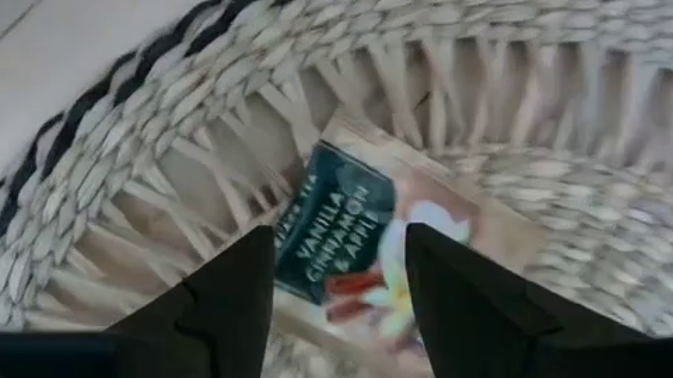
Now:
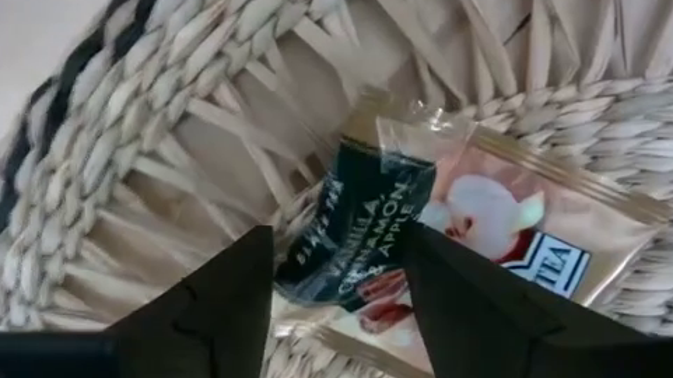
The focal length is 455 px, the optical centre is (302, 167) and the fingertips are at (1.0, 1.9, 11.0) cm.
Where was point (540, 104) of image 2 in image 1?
[439, 157]
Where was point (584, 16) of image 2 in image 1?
[465, 97]
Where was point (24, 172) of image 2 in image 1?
[28, 188]
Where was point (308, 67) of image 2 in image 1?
[266, 121]
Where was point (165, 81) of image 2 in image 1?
[156, 123]
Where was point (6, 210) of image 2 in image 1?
[6, 220]
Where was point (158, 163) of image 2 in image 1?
[144, 186]
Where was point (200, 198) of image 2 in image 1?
[175, 216]
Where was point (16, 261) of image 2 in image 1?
[7, 265]
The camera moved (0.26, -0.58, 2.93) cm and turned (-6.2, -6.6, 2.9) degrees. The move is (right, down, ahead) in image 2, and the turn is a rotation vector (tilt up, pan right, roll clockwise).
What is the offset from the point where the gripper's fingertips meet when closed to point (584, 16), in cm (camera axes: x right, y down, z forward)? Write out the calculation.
Same point in image 1: (465, 97)
Lens distortion: small
Corrected for the turn = (465, 97) rotated by (6.2, 6.6, -2.9) degrees = (527, 30)
Shift in x = 527 - 584 = -57 px
Pixels from centre = 527 - 302 = 225 px
Depth = (focal length * move right - pixels from centre * move ahead) / shift = (455 * 0.26 - 225 * 2.93) / (-57) = (118.3 - 659.25) / (-57) = -540.95 / (-57) = 9.5 cm
Right of the camera = (x - centre x) * depth / focal length = (584 - 302) * 9.5 / 455 = 5.9 cm
Down from the camera = (y - centre y) * depth / focal length = (16 - 167) * 9.5 / 455 = -3.2 cm
Offset = (right, down, depth) - fingertips = (5.9, -3.2, 9.5) - (1.0, 1.9, 11.0) = (4.9, -5.1, -1.5) cm
Between the fingers? no
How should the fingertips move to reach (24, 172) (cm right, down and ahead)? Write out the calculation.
Same point in image 1: (28, 188)
Lens distortion: small
Corrected for the turn = (28, 188) rotated by (6.2, 6.6, -2.9) degrees = (95, 151)
Shift in x = 95 - 24 = 71 px
Pixels from centre = 95 - 302 = -207 px
Depth = (focal length * move right - pixels from centre * move ahead) / shift = (455 * 0.26 - (-207) * 2.93) / 71 = (118.3 - (-606.51)) / 71 = 724.81 / 71 = 10.2 cm
Right of the camera = (x - centre x) * depth / focal length = (24 - 302) * 10.2 / 455 = -6.2 cm
Down from the camera = (y - centre y) * depth / focal length = (172 - 167) * 10.2 / 455 = 0.1 cm
Offset = (right, down, depth) - fingertips = (-6.2, 0.1, 10.2) - (1.0, 1.9, 11.0) = (-7.2, -1.8, -0.8) cm
Between the fingers? no
